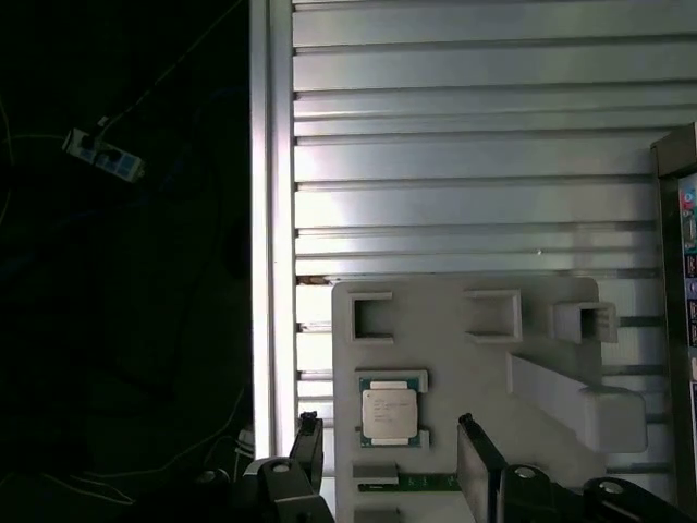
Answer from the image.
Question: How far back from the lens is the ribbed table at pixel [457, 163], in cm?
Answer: About 36.3 cm from the camera.

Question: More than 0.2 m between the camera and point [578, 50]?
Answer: Yes.

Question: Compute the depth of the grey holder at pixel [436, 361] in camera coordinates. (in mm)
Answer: Depth: 350 mm.

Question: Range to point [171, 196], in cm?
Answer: The camera is 119.1 cm from point [171, 196].

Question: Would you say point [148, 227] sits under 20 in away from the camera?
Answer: No.

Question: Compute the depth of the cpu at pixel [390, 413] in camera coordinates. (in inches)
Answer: About 13.2 in.

